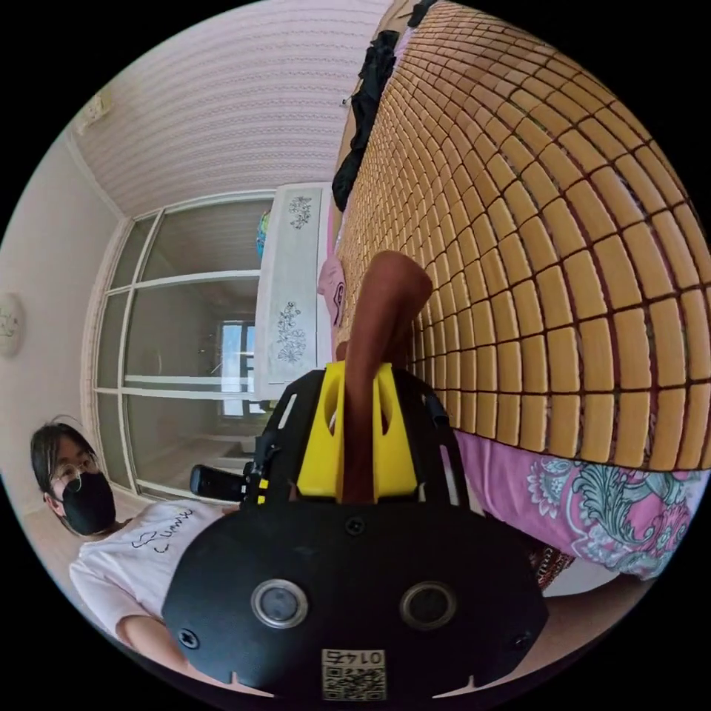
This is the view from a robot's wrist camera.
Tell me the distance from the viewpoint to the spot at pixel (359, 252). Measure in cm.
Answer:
52.0 cm.
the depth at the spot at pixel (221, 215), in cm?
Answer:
124.7 cm.
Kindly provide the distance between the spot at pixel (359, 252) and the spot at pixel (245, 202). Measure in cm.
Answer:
156.5 cm.
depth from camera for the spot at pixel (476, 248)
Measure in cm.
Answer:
13.4 cm.
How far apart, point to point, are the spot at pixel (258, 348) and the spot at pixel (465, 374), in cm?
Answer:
121.0 cm.
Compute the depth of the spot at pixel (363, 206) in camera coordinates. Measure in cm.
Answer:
47.3 cm.
